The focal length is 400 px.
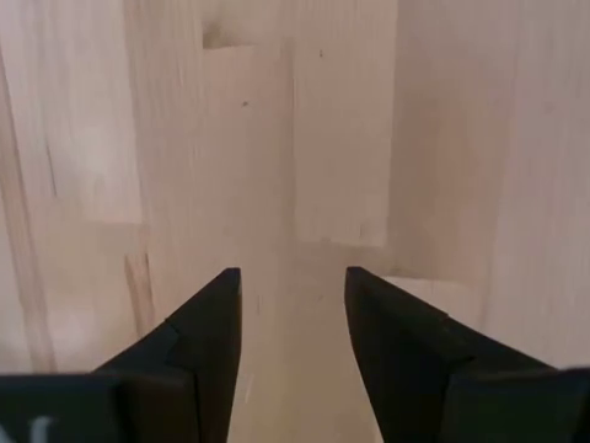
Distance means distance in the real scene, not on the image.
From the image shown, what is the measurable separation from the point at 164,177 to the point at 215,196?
0.03m

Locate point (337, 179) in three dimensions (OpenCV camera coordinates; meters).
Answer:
(0.021, -0.021, 0.202)

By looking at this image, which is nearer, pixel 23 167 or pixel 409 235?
pixel 409 235

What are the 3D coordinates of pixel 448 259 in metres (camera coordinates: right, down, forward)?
(0.073, 0.018, 0.198)

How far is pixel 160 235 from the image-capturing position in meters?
0.24

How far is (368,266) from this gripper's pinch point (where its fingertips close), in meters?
0.10

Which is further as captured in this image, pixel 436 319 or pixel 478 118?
pixel 478 118

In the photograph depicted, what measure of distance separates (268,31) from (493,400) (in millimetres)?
186

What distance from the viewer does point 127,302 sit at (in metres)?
0.26

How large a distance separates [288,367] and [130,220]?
130 mm

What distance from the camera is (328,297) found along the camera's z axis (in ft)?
0.71

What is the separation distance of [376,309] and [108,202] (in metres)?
0.21

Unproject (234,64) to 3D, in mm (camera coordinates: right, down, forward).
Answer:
(-31, -80, 202)

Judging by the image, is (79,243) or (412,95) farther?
(79,243)

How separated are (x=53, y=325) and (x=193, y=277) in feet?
0.43

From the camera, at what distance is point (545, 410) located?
0.04m

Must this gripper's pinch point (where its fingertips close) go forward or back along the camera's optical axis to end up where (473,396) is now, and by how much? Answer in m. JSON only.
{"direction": "back", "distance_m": 0.053}

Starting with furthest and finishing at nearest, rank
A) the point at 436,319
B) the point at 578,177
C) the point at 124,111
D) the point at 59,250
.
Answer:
the point at 59,250
the point at 124,111
the point at 578,177
the point at 436,319

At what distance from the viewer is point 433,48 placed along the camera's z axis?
0.18 m

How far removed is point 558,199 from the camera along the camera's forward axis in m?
0.18

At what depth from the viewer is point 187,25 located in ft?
0.67

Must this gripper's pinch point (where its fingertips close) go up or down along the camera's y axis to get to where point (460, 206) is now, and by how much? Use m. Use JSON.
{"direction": "up", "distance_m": 0.026}

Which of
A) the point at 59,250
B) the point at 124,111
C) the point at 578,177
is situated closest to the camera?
the point at 578,177

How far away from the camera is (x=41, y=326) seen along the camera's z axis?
28.2 cm

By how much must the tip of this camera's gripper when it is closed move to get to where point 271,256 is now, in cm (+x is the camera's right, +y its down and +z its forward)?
(-1.5, 0.0, 11.2)

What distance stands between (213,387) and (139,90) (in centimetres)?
20.0

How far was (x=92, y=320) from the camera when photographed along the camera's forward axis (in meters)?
0.27
